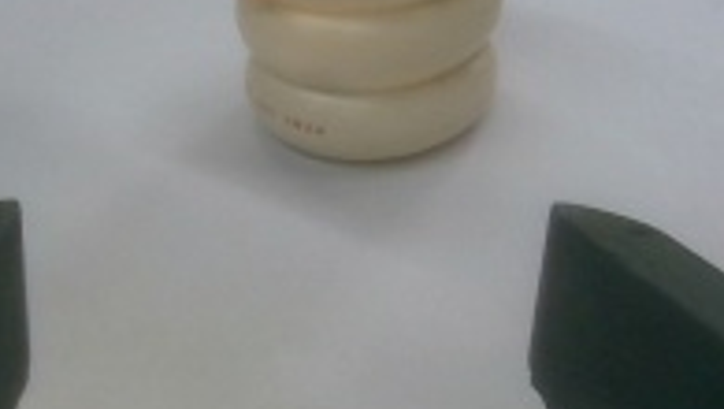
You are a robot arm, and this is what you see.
Please report the distance between the lens and pixel (x=588, y=310). In inches, please.
=> 3.8
What's the range from the camera to pixel (x=402, y=310) in inches?
=> 10.5
In this picture, how far from the camera is pixel (x=261, y=65) in inches?
=> 12.5
Estimate the distance between the camera and pixel (x=614, y=83). In inches, please.
=> 14.4
How far would I have to move to get from pixel (x=588, y=310) to pixel (x=510, y=98) in a straight line in inches?
=> 10.7
Which is nearer to the camera, would you say: pixel (x=458, y=269) or pixel (x=510, y=98)?
=> pixel (x=458, y=269)
In the actual world, pixel (x=402, y=310) is how far from pixel (x=458, y=269) in inches?
=> 1.0
Looking at this photo, what's the depth of pixel (x=599, y=65) in inches?
=> 14.8
